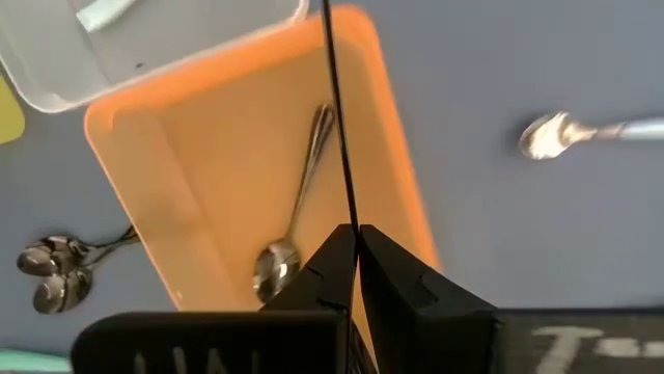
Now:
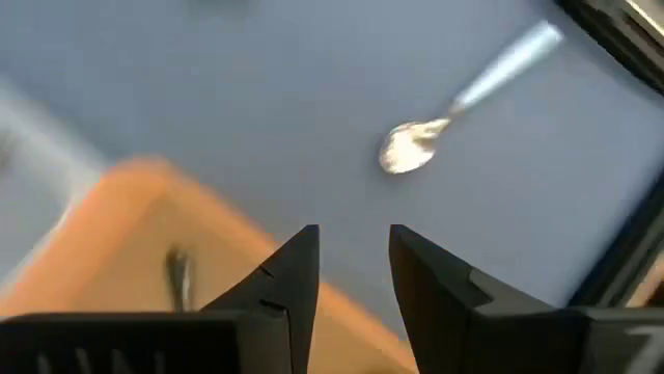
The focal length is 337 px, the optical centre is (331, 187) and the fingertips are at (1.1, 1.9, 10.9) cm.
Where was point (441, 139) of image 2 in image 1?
[576, 145]
